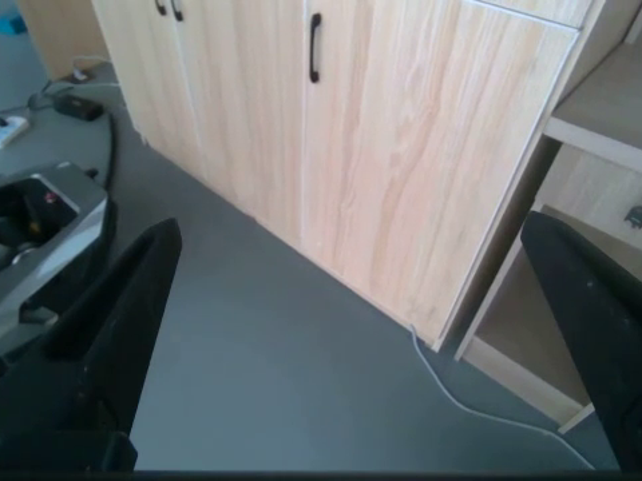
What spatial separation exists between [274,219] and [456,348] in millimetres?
552

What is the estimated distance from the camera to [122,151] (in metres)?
1.394

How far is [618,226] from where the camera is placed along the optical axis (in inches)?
24.41

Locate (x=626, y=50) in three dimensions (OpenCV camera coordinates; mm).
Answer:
(479, -299, 707)

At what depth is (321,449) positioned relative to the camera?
89.7 cm

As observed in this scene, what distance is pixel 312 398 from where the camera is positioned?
0.957 meters

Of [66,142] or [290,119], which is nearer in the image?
[290,119]

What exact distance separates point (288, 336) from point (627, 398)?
0.980 meters

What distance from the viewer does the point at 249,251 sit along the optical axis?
1179 millimetres

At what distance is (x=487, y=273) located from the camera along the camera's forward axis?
871 mm

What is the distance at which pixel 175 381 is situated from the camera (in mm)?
967

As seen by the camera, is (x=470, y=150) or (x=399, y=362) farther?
(x=399, y=362)

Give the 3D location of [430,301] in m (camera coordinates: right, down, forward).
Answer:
(0.233, 0.129, 0.943)

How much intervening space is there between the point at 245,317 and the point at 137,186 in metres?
0.560

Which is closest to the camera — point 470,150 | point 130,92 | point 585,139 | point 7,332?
point 585,139

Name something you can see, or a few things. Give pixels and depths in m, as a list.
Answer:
- wooden cabinet doors [389,147]: 0.774 m
- grey floor [281,361]: 1.003 m

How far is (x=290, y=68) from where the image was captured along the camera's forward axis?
0.814 metres

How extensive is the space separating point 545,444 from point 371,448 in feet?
1.219
